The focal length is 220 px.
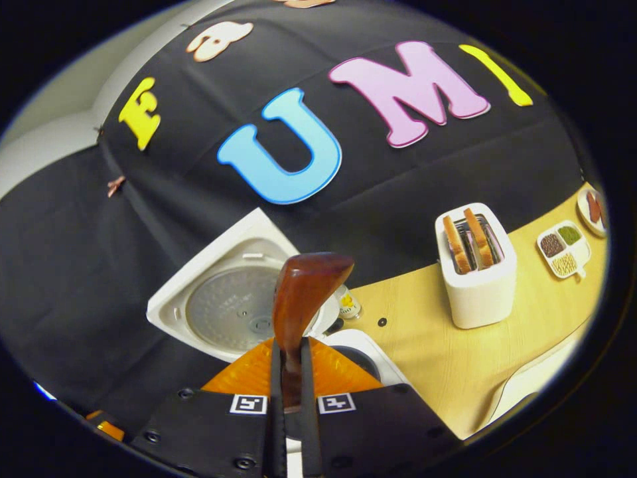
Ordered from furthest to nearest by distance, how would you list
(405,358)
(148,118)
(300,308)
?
(148,118) > (405,358) > (300,308)

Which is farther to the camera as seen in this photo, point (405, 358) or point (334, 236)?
point (334, 236)

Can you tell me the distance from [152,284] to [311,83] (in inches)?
39.21

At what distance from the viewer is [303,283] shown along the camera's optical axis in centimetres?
9.3

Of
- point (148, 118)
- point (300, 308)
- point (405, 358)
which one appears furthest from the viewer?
point (148, 118)

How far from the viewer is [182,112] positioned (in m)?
0.431

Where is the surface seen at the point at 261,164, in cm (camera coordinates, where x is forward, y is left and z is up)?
(52.3, 14.7, 22.7)

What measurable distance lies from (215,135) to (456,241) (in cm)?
63.2

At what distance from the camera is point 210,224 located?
60.1cm

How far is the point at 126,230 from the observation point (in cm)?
58.2

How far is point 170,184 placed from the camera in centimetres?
53.6

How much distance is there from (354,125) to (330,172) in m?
0.155

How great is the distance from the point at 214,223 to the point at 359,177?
0.447 m

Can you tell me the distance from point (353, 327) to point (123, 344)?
3.117ft

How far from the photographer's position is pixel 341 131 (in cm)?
46.0

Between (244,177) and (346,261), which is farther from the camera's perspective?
(244,177)

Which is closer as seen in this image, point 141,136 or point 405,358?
point 405,358

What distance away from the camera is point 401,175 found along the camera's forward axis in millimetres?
485

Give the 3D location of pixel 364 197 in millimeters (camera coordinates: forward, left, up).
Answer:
(557, -126, 125)

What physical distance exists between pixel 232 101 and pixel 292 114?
179 millimetres

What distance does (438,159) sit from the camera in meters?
0.440

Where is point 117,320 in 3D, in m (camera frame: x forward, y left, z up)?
(0.538, 0.851, -0.407)

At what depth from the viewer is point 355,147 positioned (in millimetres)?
473
